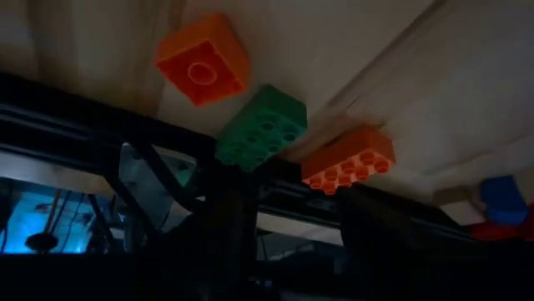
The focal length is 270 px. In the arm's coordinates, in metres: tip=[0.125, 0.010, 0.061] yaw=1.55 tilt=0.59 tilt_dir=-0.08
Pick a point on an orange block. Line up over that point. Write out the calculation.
Orange block: pixel (203, 62)
Going straight down, the gripper lands at: (292, 80)
Offset right in the picture ≈ -0.042 m
Offset up in the picture ≈ 0.027 m
Picture right, in the arm's axes = (cos(yaw), sin(yaw)) = (cos(1.55), sin(1.55)) = (0.021, 1.000)
Picture up, in the arm's axes = (-sin(yaw), cos(yaw)) = (-1.000, 0.021)
Move = offset right × picture right + offset up × picture up = -0.042 × (0.021, 1.000) + 0.027 × (-1.000, 0.021) = (-0.028, -0.041) m
New position = tip + move = (0.125, 0.010) + (-0.028, -0.041) = (0.097, -0.031) m
Length of the move = √((-0.028)² + (-0.041)²) = 0.050 m
Already lined up (within 0.02 m)? 0.050 ≥ 0.02, so no
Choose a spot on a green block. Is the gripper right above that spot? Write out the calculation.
Green block: pixel (268, 125)
Going straight down, the gripper lands at: (292, 80)
Offset right in the picture ≈ -0.013 m
Offset up in the picture ≈ -0.016 m
Picture right, in the arm's axes = (cos(yaw), sin(yaw)) = (cos(1.55), sin(1.55)) = (0.021, 1.000)
Picture up, in the arm's axes = (-sin(yaw), cos(yaw)) = (-1.000, 0.021)
Move = offset right × picture right + offset up × picture up = -0.013 × (0.021, 1.000) + (-0.016) × (-1.000, 0.021) = (0.016, -0.013) m
New position = tip + move = (0.125, 0.010) + (0.016, -0.013) = (0.141, -0.003) m
Length of the move = √(0.016² + (-0.013)²) = 0.021 m
Lined up (within 0.02 m)? 0.021 ≥ 0.02, so no
